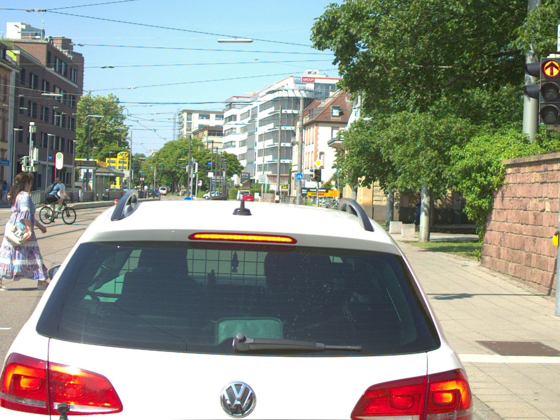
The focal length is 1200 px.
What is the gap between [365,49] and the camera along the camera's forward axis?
27.9m

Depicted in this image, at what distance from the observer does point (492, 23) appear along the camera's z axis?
25554 millimetres

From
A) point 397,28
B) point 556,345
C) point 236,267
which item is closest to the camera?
point 236,267

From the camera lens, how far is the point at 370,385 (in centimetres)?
373

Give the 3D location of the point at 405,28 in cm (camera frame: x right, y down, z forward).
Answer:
(264, -379, 2518)

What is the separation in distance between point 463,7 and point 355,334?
20.2m

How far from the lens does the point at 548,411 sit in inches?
316

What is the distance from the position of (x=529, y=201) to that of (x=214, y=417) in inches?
678

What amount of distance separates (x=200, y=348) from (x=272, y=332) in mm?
239

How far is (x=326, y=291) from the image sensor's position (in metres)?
3.73

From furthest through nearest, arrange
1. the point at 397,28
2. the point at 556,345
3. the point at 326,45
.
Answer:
the point at 326,45 → the point at 397,28 → the point at 556,345

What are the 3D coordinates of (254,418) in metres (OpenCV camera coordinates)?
(-0.08, 0.63, 3.66)

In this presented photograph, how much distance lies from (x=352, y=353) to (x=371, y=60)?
951 inches

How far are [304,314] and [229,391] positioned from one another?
0.33 m

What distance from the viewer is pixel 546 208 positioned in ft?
62.4

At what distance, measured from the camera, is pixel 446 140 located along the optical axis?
3883 cm

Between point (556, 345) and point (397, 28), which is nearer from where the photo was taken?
point (556, 345)

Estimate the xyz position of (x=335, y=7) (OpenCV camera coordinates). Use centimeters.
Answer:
(129, -469, 2798)

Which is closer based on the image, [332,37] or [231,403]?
[231,403]

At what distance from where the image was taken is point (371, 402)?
369cm

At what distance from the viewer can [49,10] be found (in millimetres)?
27315

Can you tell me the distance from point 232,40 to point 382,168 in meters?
10.8

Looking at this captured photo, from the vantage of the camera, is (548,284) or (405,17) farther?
(405,17)
